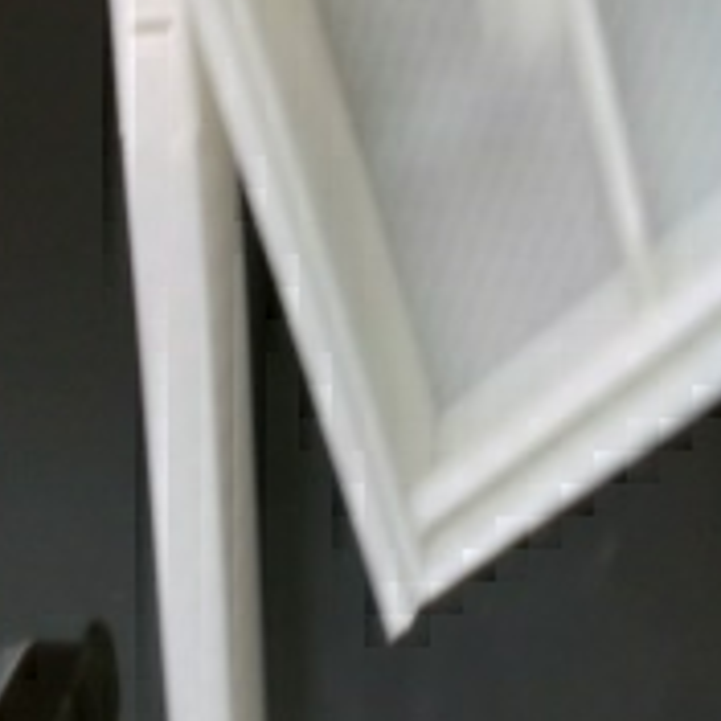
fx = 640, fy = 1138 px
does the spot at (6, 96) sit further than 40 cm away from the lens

No

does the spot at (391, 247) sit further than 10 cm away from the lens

Yes

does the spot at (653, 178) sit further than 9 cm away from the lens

Yes

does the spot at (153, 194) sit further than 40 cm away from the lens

No

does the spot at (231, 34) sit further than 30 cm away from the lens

No

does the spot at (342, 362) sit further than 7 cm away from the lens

Yes

